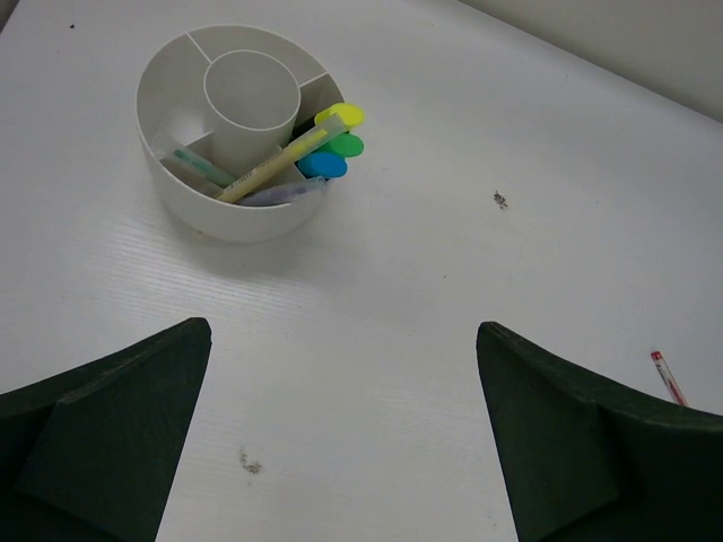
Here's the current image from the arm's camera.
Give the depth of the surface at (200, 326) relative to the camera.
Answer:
Roughly 14.4 cm.
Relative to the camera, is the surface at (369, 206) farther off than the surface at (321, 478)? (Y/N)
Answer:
Y
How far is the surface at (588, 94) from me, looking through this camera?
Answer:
The surface at (588, 94) sits about 56.9 cm away.
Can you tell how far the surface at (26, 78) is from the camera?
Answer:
The surface at (26, 78) sits about 35.9 cm away.
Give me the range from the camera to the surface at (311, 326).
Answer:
Its depth is about 37.4 cm.
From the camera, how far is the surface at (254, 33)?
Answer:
Depth: 32.5 cm.
